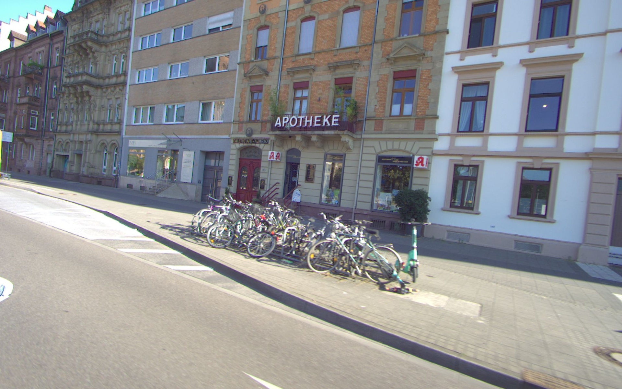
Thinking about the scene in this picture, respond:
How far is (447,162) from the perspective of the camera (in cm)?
1441

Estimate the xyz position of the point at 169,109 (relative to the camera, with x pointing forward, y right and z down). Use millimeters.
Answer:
(25783, -11518, -7282)

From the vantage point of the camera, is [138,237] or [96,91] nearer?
[138,237]

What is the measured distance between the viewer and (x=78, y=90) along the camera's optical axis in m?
30.3

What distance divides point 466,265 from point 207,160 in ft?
63.3

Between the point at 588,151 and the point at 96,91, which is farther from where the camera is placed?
the point at 96,91

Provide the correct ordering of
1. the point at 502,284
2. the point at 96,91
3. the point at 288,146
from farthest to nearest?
the point at 96,91 > the point at 288,146 > the point at 502,284

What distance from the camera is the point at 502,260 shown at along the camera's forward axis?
35.2ft

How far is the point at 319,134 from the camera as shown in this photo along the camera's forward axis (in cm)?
1661

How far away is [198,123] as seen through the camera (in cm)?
2318

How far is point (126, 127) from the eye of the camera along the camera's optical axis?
28126 mm

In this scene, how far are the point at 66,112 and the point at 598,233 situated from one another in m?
44.8

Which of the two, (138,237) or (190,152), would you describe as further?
(190,152)

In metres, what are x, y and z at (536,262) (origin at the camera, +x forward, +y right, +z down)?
(10.87, 7.61, 1.95)

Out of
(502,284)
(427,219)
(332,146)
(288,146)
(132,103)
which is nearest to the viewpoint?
(502,284)

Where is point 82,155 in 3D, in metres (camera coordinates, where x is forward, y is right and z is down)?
(31.26, -22.47, -4.52)

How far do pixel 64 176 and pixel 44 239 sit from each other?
108 feet

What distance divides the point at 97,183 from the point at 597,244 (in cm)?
3625

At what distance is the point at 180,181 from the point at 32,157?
27698 mm

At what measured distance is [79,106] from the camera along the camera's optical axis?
1257 inches

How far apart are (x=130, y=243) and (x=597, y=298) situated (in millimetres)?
10471

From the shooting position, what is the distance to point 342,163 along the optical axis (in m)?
17.5

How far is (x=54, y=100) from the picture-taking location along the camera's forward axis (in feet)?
118
